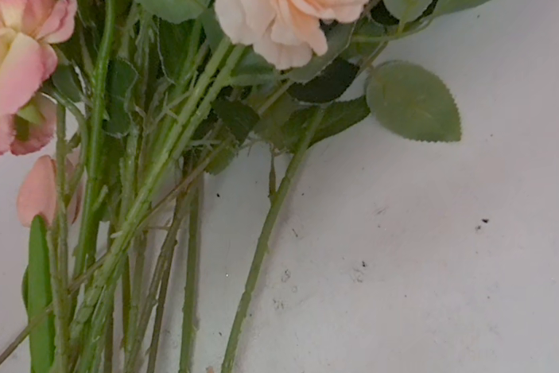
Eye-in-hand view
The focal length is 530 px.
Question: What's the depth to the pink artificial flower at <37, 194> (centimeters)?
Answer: 32.0

